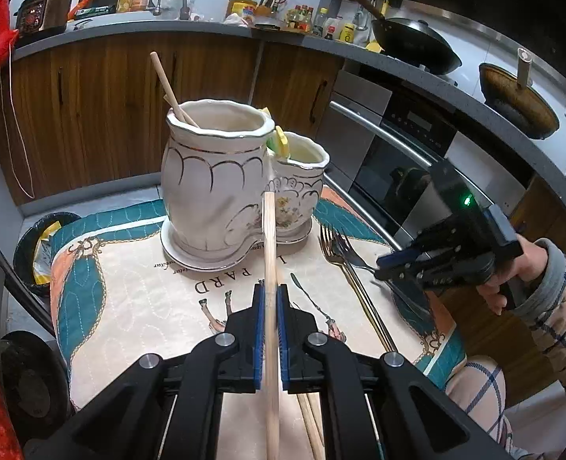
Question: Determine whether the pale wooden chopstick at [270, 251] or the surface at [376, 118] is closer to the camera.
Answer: Looks like the pale wooden chopstick at [270, 251].

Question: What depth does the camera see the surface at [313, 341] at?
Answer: I'd say 8.0 cm.

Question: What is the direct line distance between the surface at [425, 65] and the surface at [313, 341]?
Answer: ~94.4 cm

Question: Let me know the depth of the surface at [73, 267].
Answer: The camera is 18.5 cm from the surface at [73, 267].

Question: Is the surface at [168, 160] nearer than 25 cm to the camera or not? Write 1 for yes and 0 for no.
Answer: 1

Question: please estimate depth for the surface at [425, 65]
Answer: 59.6 cm.

